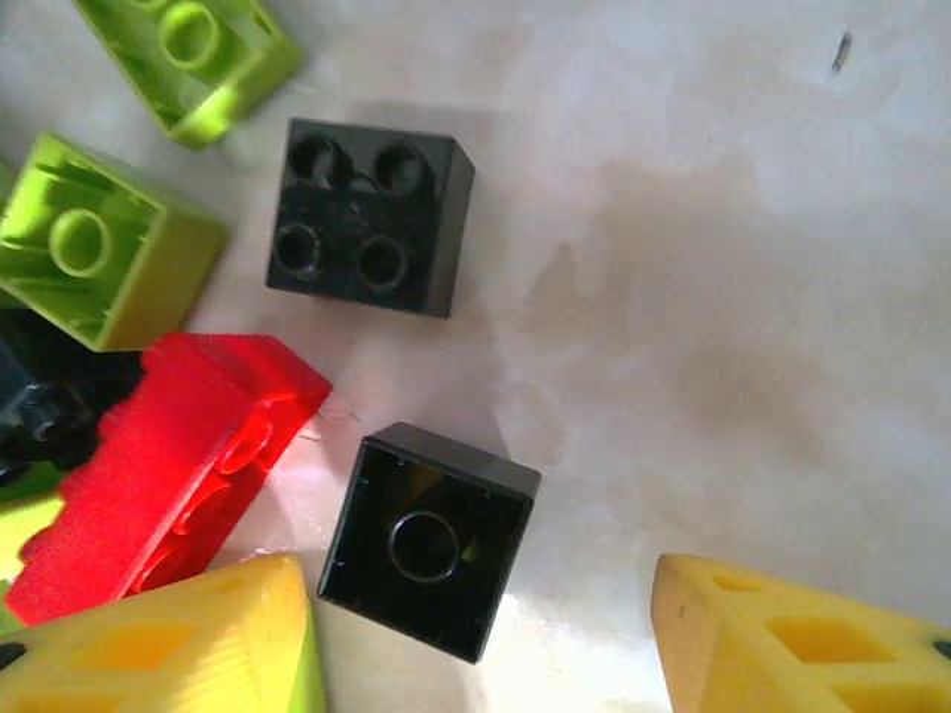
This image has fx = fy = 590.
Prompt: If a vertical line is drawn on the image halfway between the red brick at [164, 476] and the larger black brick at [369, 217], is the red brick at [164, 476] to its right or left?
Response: left

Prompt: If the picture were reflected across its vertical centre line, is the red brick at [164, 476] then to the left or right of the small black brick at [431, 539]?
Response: right

